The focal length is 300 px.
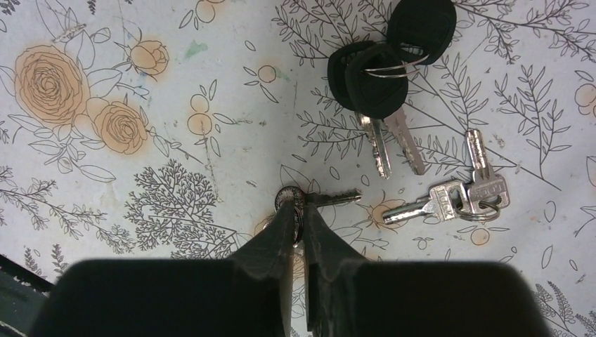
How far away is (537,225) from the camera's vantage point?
14.7cm

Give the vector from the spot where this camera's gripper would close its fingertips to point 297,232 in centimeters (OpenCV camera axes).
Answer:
(-0.1, 1.1, -0.2)

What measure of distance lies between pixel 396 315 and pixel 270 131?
0.410 ft

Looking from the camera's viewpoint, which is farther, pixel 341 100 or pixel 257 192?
pixel 257 192

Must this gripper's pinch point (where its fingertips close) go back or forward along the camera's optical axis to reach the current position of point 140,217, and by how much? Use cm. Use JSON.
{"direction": "forward", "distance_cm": 1.8}

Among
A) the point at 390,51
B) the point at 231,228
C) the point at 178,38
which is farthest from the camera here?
the point at 231,228

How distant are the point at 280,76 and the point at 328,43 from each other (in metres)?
0.03

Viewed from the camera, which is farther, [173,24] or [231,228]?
[231,228]

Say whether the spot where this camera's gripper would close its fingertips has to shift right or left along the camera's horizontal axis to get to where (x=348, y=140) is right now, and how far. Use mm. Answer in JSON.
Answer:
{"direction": "right", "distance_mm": 23}

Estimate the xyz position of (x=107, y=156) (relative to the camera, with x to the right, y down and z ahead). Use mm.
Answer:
(-103, -8, 160)

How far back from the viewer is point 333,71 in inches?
5.18

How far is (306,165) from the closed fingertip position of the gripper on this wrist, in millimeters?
22

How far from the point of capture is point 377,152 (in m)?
0.14

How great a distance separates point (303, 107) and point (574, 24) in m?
0.12

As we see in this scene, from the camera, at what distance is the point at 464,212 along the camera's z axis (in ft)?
0.48

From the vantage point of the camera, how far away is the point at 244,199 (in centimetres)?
15.9

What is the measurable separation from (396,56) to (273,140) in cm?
6.6

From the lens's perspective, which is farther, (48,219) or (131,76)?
(48,219)

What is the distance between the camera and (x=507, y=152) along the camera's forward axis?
140mm

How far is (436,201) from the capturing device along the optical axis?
148 mm

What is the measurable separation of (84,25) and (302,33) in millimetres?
105

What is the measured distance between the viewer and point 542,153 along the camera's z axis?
138 millimetres

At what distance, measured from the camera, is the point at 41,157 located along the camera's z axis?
16.4cm

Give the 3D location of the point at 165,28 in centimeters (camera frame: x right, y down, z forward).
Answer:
(-6.3, -6.7, 14.1)

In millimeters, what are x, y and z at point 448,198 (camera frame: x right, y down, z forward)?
(71, 13, 146)

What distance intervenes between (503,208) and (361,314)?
14.8 centimetres

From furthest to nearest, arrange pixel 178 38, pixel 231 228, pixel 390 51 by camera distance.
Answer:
pixel 231 228
pixel 178 38
pixel 390 51
